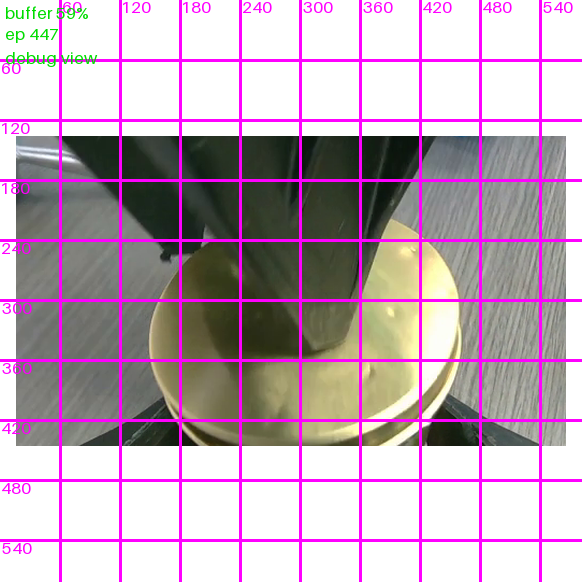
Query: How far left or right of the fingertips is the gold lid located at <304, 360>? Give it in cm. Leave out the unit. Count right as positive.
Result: -0.2
